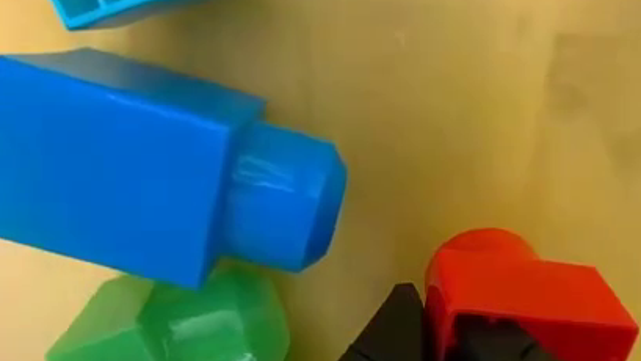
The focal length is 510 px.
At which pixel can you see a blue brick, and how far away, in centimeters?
(126,162), 8.4 centimeters

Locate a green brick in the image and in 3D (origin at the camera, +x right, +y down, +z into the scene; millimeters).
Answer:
(182,342), at (-27, 32, 102)

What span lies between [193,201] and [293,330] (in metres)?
0.06

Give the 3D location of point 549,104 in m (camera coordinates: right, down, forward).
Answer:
(0.051, -0.017, 0.109)

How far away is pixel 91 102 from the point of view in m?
0.08

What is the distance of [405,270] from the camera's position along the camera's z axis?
0.12 m

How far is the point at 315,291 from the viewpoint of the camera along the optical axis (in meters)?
0.13

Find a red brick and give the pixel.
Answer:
[535, 311]

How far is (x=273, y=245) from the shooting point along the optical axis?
3.61 inches

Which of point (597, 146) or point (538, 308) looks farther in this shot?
point (597, 146)

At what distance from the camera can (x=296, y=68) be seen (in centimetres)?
11.1

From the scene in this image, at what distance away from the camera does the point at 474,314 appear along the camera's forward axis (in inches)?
3.14

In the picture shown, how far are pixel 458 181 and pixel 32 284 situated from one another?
0.11m

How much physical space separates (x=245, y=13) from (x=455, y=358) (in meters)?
0.08

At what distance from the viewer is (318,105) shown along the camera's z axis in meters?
0.11

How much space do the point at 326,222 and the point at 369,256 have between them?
0.03 m

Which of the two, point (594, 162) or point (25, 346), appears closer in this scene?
point (594, 162)

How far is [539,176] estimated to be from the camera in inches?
4.48

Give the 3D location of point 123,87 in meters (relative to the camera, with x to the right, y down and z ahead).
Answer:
(-0.031, -0.014, 0.084)

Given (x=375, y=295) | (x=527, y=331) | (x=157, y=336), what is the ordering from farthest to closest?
(x=375, y=295), (x=157, y=336), (x=527, y=331)
